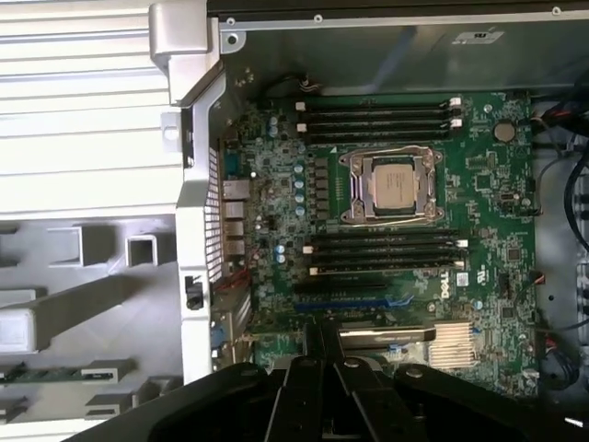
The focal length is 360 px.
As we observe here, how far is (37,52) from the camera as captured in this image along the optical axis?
0.379 metres

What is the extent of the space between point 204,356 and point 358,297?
191mm

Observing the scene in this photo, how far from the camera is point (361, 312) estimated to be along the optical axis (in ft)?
1.080

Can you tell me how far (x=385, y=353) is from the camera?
1.178ft

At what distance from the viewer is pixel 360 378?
98mm

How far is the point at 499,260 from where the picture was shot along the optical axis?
35.8 cm

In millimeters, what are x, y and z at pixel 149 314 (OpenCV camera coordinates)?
(-150, 93, 375)

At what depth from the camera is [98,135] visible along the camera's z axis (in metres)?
0.379

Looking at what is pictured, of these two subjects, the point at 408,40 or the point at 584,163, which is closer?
the point at 408,40

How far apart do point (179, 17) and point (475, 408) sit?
230mm

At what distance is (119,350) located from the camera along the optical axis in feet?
1.226

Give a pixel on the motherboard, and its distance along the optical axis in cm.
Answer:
(478, 184), 35.6 cm

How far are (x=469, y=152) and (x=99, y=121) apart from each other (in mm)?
381

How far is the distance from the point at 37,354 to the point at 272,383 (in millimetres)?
387

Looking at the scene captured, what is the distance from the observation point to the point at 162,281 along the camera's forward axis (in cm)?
37.5

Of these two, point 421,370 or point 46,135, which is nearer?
point 421,370

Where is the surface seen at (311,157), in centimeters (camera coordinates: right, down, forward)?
(1.7, -6.6, 35.7)

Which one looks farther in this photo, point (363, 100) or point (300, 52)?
point (363, 100)
